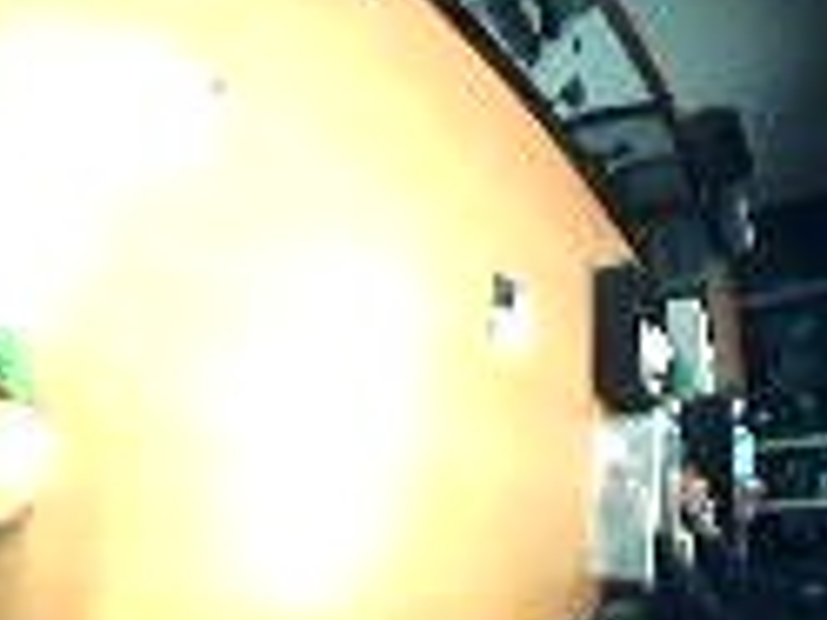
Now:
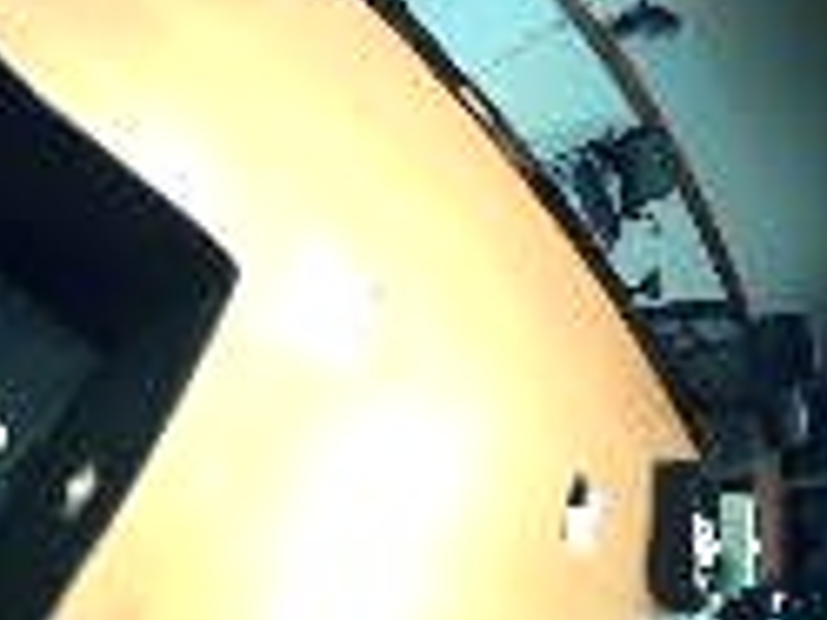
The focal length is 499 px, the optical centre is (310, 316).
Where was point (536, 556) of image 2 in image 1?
[464, 362]
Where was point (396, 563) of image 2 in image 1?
[286, 371]
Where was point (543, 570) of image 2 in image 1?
[473, 375]
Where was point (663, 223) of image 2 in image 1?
[583, 38]
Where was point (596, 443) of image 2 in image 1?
[519, 245]
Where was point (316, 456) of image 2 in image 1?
[169, 261]
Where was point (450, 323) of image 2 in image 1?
[321, 116]
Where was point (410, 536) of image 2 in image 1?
[298, 341]
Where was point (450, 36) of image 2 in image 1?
out of view
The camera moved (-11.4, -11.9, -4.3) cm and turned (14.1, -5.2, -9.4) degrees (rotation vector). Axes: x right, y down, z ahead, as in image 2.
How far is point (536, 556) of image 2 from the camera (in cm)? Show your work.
Same point in image 1: (464, 362)
Lens distortion: too large to triangulate
Depth ≈ 81.9 cm
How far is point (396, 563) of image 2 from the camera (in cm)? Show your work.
Same point in image 1: (286, 371)
Lens distortion: too large to triangulate
Depth ≈ 62.9 cm
